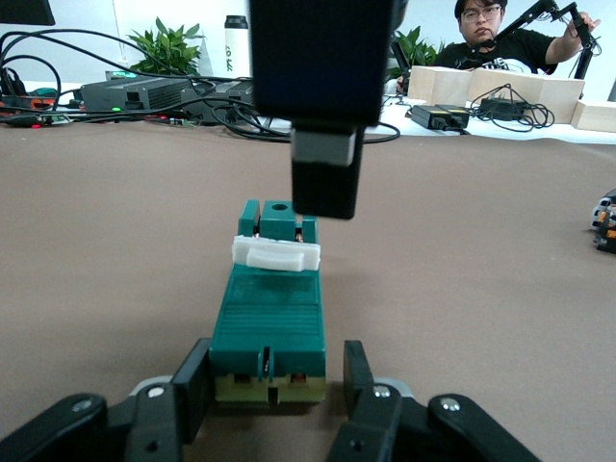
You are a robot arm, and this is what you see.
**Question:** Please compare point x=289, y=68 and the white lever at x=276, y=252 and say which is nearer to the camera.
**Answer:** The closer one is point x=289, y=68.

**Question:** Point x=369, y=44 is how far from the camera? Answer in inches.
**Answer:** 3 in or so.

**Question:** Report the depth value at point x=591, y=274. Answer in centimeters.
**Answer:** Roughly 24 cm.

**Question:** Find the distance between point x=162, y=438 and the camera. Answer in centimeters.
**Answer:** That's 9 cm.

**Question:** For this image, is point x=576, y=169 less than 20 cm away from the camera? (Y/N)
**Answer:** N

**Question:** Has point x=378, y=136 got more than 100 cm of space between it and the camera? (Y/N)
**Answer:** N

